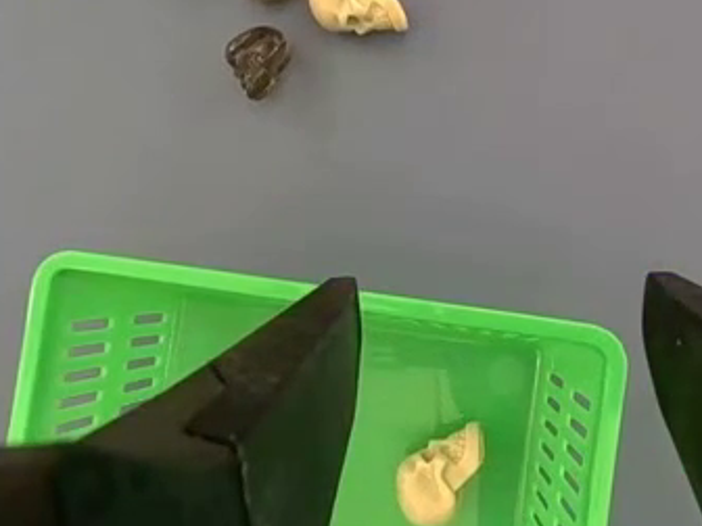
Prompt: If the goal is to get the green tray at [128, 347] farther from the photo's vertical midline, should I tap its right or left side?
Response: right

Prompt: Would the green tray at [128, 347] be on the right or left hand side of a person looking over the camera's shoulder?
Response: left

